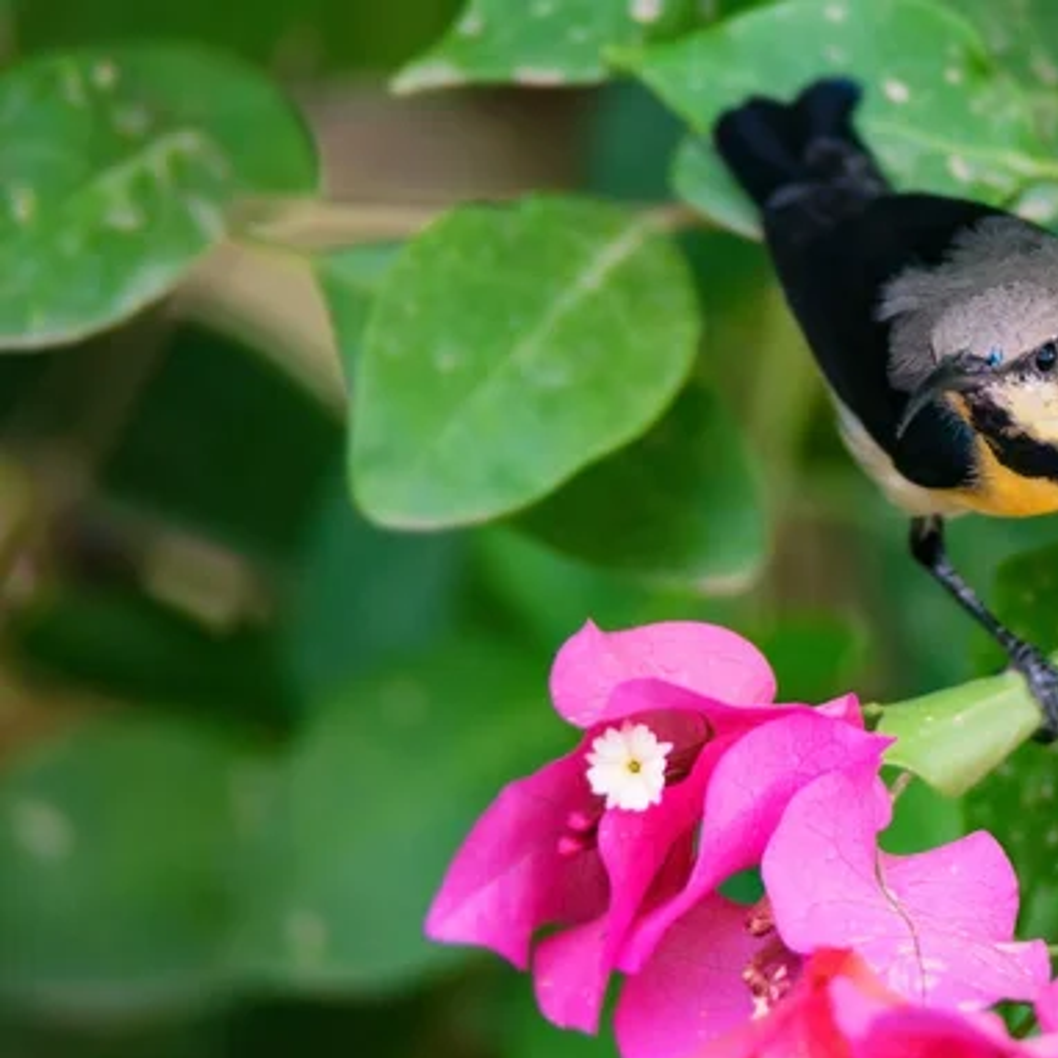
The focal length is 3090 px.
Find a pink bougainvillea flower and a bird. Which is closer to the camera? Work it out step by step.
Pink bougainvillea flower: at (638, 807), depth ≈ 28.1 cm
Bird: at (951, 342), depth ≈ 39.3 cm
Depths: 28.1 < 39.3
Closer to the camera: pink bougainvillea flower
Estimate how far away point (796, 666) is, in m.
0.43
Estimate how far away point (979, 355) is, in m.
0.39
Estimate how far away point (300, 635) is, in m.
0.51
